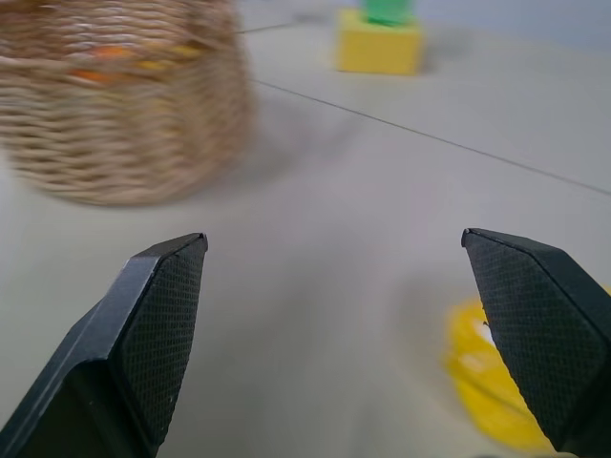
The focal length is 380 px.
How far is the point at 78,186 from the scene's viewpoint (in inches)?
8.77

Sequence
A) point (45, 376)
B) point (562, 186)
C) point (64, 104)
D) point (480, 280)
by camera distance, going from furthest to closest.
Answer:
point (562, 186) → point (64, 104) → point (480, 280) → point (45, 376)

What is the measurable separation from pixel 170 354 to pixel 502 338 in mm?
72

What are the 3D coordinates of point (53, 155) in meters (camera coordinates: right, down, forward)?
(-0.139, -0.041, 0.210)

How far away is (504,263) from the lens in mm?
83

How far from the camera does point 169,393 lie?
7.2 centimetres

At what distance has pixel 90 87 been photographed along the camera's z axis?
18.4cm

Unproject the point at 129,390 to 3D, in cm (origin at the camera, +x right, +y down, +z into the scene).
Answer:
(-2.8, 2.6, 6.0)

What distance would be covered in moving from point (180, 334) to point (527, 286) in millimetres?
72

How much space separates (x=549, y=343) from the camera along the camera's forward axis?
0.068m

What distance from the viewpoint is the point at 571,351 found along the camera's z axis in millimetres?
63

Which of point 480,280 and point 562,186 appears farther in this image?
point 562,186

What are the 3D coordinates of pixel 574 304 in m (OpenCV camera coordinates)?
(0.046, 0.013, 0.063)

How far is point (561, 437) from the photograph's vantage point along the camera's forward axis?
0.066 m

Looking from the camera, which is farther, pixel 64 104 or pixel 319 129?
pixel 319 129

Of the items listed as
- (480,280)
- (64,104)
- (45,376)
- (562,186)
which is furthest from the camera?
(562,186)

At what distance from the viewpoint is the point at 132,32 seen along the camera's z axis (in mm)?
318

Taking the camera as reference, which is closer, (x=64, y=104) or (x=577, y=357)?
(x=577, y=357)

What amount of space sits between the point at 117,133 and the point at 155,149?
0.80 inches

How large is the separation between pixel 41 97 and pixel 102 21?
0.530 feet

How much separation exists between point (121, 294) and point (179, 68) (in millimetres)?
164

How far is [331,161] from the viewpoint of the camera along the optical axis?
11.10 inches
